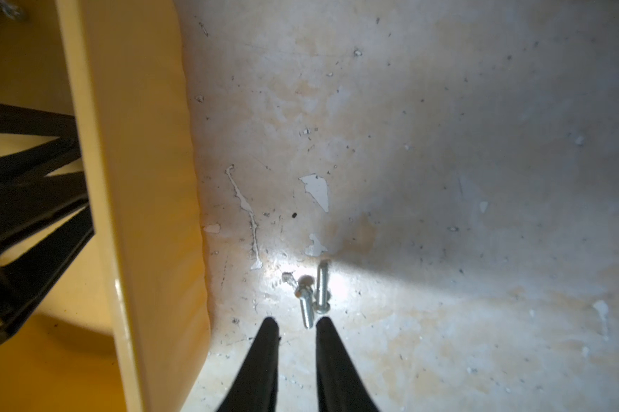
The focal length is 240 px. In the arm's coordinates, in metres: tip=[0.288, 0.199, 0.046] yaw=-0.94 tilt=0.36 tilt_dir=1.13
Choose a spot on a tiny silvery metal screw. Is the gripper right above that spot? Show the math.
Tiny silvery metal screw: at (304, 293)
Spot straight below the gripper: (303, 285)
Gap right in the picture ≈ 0.001 m
Gap up in the picture ≈ -0.004 m
Picture right, in the arm's axes = (cos(yaw), sin(yaw)) = (cos(-0.94), sin(-0.94)) = (0.590, -0.808)
Picture up, in the arm's axes = (-sin(yaw), cos(yaw)) = (0.808, 0.590)
Move = gap right × picture right + gap up × picture up = 0.001 × (0.590, -0.808) + (-0.004) × (0.808, 0.590) = (-0.003, -0.003) m
New position = tip + move = (0.288, 0.199) + (-0.003, -0.003) = (0.285, 0.196) m
Length of the move = √((-0.003)² + (-0.003)²) = 0.004 m
Lined up (within 0.02 m)? 0.004 < 0.02, so yes
